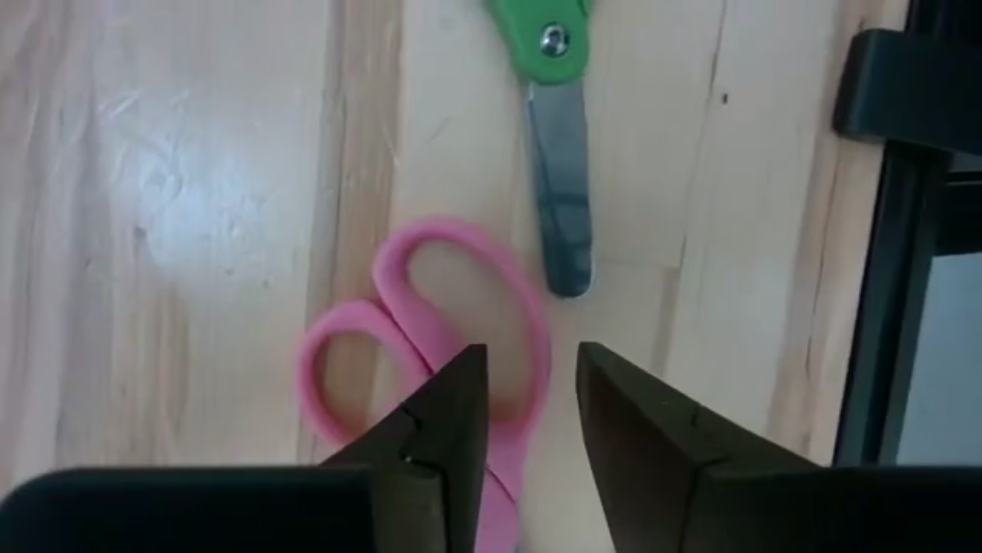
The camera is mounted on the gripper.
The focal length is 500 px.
Were this image turned on its side counterclockwise, would the green-handled scissors at [554, 117] be shown below or above the pink scissors at [404, 321]?
=> above
If the image is covered over from the bottom upward, is the green-handled scissors at [554, 117] hidden before the pink scissors at [404, 321]?
=> no
Someone told to hand over the left one of the green-handled scissors at [554, 117] and the pink scissors at [404, 321], as seen in this photo, gives the green-handled scissors at [554, 117]. Was that wrong?
=> yes
